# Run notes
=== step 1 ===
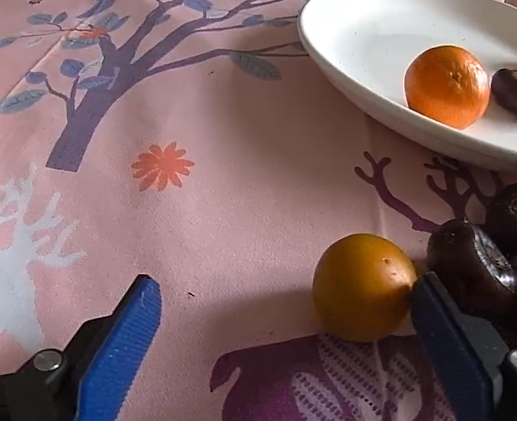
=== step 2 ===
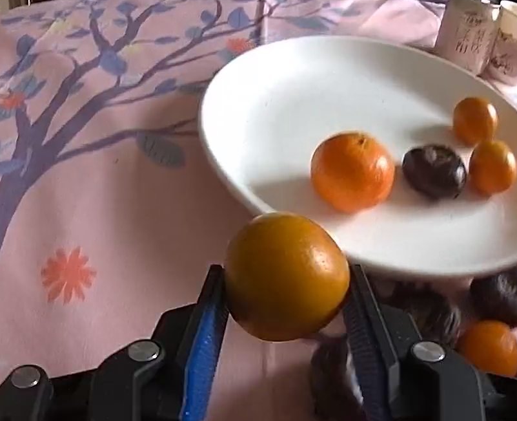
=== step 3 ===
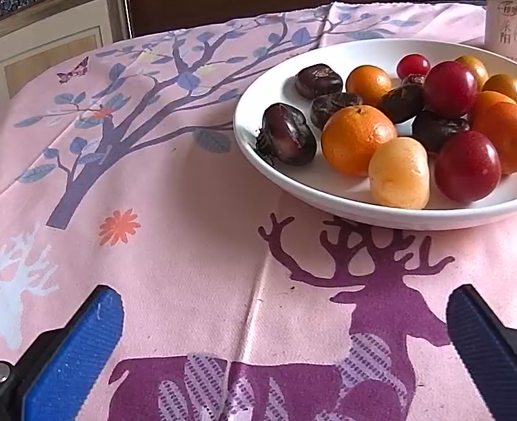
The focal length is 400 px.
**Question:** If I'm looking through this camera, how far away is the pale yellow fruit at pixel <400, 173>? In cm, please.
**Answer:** 19.2 cm.

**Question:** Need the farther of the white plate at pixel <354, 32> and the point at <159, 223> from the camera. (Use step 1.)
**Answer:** The white plate at pixel <354, 32>.

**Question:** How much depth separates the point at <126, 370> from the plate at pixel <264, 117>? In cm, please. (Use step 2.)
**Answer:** 21.2 cm.

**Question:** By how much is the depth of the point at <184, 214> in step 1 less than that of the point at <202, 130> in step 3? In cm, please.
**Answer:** 15.7 cm.

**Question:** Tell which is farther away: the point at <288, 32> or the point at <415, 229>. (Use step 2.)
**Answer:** The point at <288, 32>.

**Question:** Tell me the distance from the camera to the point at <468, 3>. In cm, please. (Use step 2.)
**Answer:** 32.5 cm.

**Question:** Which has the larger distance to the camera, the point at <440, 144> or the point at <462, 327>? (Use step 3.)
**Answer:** The point at <440, 144>.

